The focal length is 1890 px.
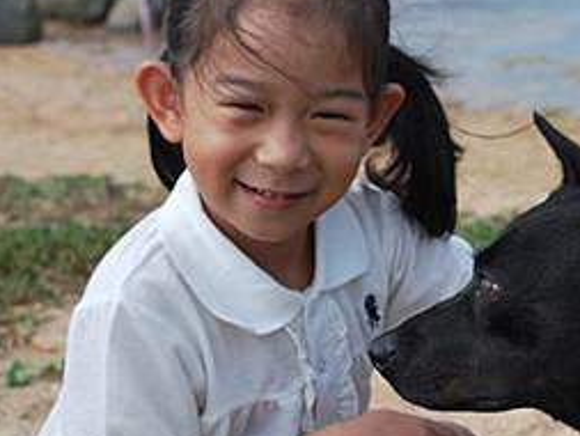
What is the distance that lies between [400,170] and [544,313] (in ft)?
1.98

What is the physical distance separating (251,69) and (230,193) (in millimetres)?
220

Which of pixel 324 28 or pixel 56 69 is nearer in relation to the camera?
pixel 324 28

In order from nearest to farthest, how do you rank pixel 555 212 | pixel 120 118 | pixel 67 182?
pixel 555 212
pixel 67 182
pixel 120 118

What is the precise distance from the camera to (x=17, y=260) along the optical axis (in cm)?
654

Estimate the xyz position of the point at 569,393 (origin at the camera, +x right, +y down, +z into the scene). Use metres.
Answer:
(0.41, 0.26, 2.75)

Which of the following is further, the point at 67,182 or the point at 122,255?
the point at 67,182

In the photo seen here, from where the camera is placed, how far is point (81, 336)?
293cm

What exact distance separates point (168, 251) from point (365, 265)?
1.28 ft

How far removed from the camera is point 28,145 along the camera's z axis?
10756 millimetres

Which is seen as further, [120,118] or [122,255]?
[120,118]

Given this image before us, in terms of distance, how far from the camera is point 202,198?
3.02 m

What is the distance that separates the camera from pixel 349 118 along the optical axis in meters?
2.91

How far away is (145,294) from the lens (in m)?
2.92

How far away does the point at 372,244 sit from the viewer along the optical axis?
3245 millimetres

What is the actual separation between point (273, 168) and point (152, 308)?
29cm

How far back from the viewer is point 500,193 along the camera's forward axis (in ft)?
27.2

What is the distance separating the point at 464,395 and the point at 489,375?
48mm

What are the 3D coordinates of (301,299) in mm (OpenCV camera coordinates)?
(18, 131, 3052)

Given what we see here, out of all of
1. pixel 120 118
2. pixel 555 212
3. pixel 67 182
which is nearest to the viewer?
pixel 555 212

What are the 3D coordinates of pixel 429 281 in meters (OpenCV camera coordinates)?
(0.25, 0.11, 3.35)

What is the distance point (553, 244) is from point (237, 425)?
60cm

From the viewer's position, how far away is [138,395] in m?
2.87
